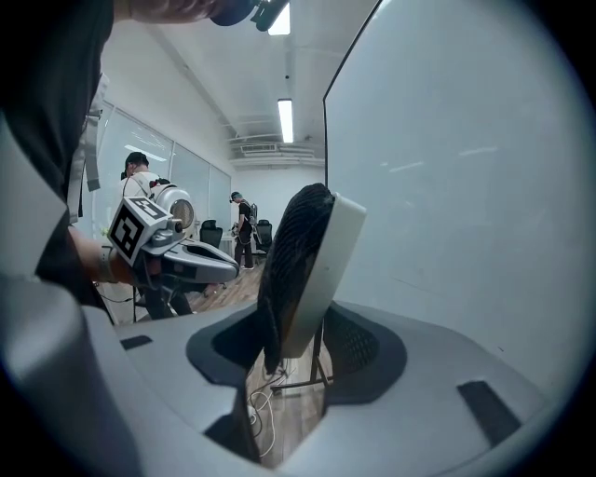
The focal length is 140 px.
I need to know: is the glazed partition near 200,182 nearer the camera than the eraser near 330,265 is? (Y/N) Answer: N
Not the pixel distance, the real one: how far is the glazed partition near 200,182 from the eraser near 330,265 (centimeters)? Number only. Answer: 338
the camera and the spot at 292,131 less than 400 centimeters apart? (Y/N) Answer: Y
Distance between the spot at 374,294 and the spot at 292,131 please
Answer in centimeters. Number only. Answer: 290
